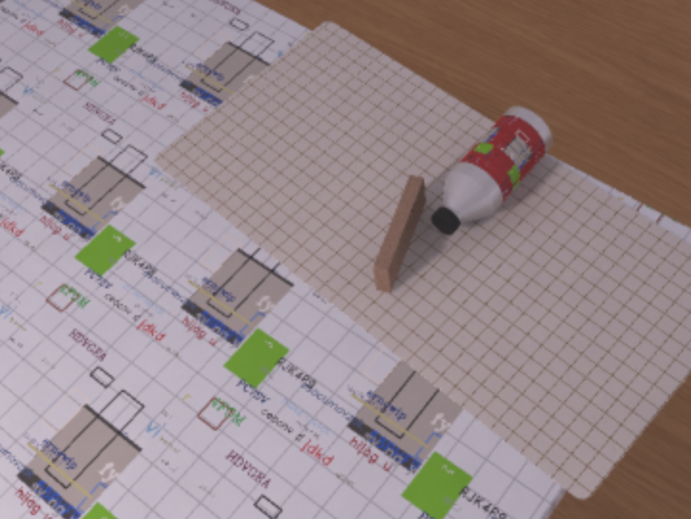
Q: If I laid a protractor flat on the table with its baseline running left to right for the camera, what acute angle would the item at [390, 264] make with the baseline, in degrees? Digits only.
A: 70
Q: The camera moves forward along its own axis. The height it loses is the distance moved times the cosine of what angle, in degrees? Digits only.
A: 33
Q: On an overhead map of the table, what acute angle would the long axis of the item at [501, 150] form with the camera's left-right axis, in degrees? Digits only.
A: 50
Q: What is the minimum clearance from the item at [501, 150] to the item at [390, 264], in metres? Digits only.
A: 0.019
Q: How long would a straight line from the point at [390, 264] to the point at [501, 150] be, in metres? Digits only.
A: 0.177
